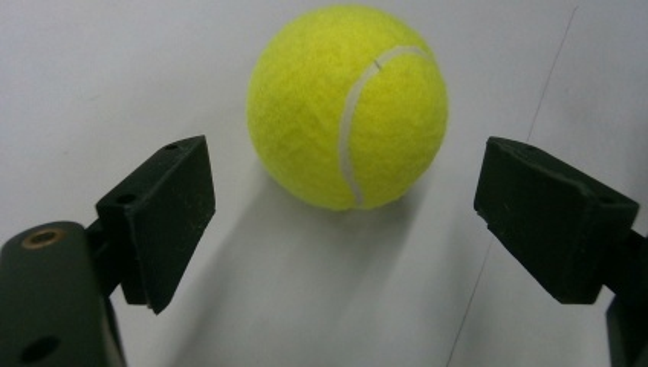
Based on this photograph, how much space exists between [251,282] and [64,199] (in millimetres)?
75

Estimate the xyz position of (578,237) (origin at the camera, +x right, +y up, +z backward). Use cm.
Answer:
(5.2, -1.1, -6.7)

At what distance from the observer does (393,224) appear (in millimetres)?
133

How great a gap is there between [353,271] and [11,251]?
3.70 inches

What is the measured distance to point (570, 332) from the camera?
123 millimetres

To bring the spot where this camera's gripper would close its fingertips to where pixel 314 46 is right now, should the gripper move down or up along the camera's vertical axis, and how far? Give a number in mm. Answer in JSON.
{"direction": "up", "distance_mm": 32}

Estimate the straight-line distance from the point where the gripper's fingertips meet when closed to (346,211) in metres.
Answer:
0.03

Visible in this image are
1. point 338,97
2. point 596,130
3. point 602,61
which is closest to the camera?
point 338,97

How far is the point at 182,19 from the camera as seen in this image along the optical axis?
0.17 m

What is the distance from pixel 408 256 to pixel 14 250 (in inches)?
4.45

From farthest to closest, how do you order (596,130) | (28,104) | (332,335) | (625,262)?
(596,130), (28,104), (332,335), (625,262)

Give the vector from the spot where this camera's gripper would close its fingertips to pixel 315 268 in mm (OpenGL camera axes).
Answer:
(-8, -35, -13)

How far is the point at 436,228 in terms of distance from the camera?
13.5 centimetres

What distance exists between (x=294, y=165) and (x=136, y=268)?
4.7 cm

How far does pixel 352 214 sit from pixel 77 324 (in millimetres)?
98

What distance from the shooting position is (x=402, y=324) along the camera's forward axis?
116mm

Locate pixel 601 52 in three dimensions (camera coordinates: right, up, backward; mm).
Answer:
(176, 83, -209)

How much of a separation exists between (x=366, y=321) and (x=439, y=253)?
0.132 feet

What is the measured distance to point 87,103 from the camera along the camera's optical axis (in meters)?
0.14

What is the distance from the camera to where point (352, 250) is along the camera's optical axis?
0.13 metres

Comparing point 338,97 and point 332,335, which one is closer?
point 338,97

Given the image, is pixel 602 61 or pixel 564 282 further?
pixel 602 61

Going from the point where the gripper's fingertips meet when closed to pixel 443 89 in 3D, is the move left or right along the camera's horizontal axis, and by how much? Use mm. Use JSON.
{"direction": "right", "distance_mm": 32}

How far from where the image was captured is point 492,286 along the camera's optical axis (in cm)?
12.7

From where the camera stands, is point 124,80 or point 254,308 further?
point 124,80

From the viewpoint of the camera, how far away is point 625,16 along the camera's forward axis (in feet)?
0.76

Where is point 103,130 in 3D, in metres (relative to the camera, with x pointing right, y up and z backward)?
(-0.091, 0.022, -0.136)
